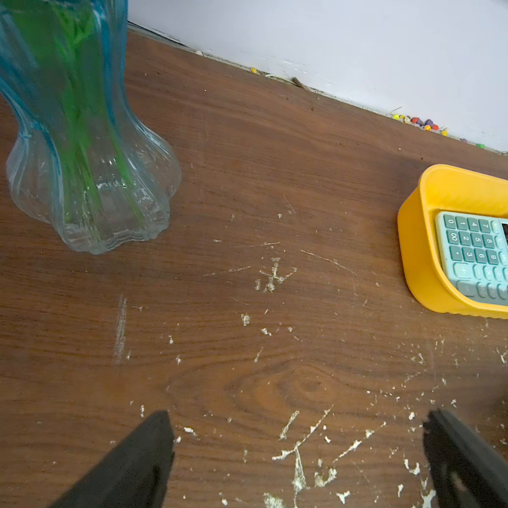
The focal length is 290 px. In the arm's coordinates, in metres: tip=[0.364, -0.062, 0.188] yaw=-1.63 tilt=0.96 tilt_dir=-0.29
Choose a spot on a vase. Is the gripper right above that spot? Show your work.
Vase: at (86, 181)
Spot straight below the gripper: (229, 418)
Offset right in the picture ≈ -0.116 m
Offset up in the picture ≈ 0.131 m
Picture right, in the arm's axes = (cos(yaw), sin(yaw)) = (cos(-1.63), sin(-1.63)) = (-0.059, -0.998)
Picture up, in the arm's axes = (-sin(yaw), cos(yaw)) = (0.998, -0.059)
Move = offset right × picture right + offset up × picture up = -0.116 × (-0.059, -0.998) + 0.131 × (0.998, -0.059) = (0.138, 0.108) m
Goal = tip + move = (0.364, -0.062) + (0.138, 0.108) = (0.502, 0.046) m
Length of the move = √(0.138² + 0.108²) = 0.175 m
Lined up (within 0.02 m)? 0.175 ≥ 0.02, so no
